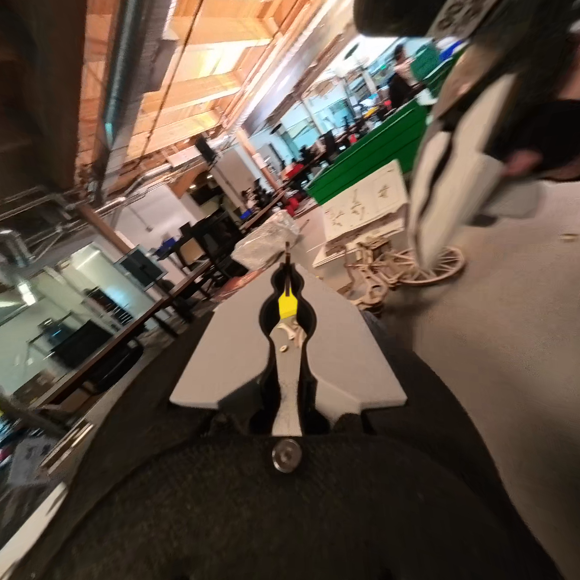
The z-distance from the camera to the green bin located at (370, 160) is 54.1 centimeters.
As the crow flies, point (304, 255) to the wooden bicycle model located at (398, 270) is 31.4 centimeters.
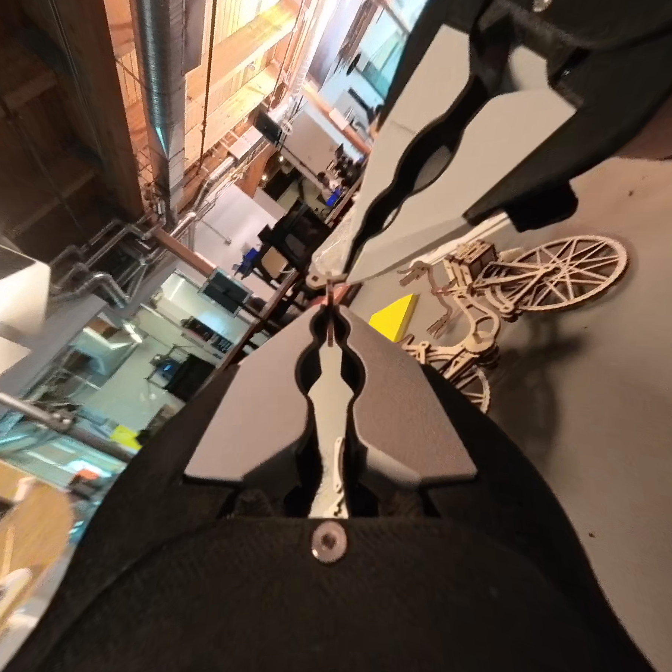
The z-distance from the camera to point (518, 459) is 6.8 centimeters.
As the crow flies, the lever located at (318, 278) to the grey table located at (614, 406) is 14.7 centimeters.
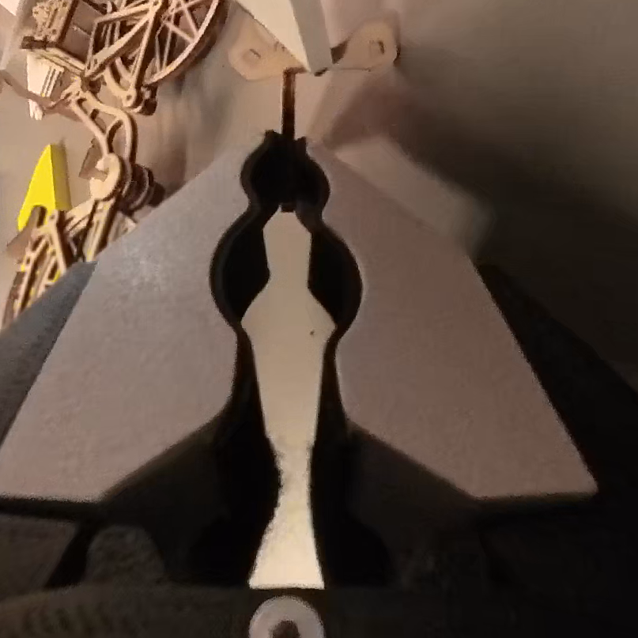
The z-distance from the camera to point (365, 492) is 7.7 centimeters.
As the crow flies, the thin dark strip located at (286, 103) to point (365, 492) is 9.4 centimeters.
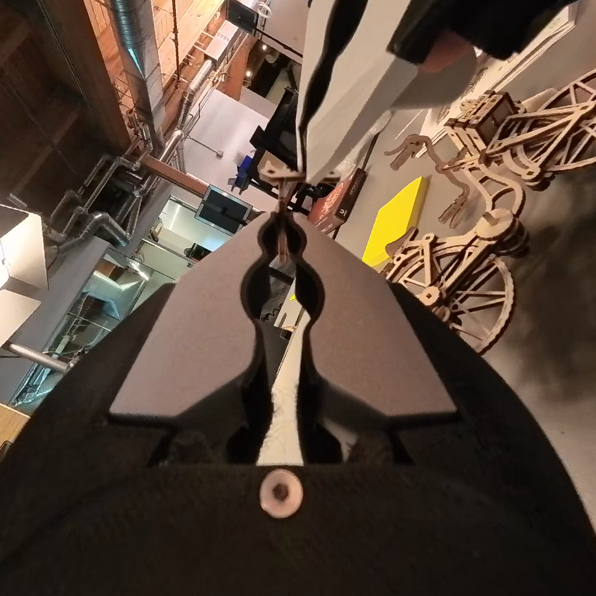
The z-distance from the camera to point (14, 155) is 348.7 centimeters.
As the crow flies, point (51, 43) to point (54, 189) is 189.7 centimeters.
